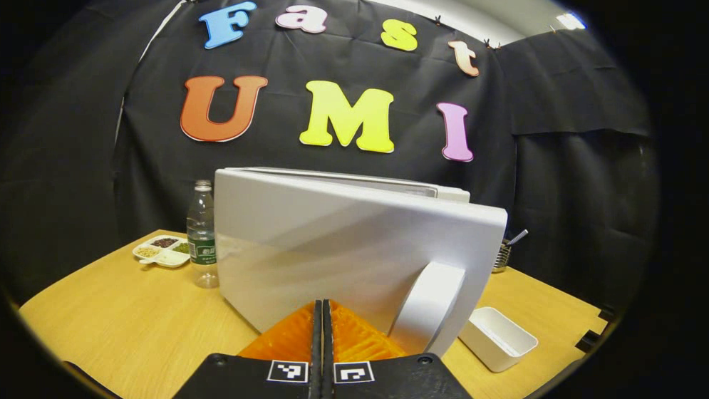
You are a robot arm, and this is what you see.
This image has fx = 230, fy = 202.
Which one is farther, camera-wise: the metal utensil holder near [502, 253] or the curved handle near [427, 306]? The metal utensil holder.
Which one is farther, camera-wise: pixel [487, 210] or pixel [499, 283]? Pixel [499, 283].
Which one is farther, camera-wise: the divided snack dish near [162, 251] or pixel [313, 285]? The divided snack dish near [162, 251].
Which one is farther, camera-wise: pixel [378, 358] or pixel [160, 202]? Pixel [160, 202].
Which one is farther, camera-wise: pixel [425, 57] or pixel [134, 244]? Pixel [425, 57].
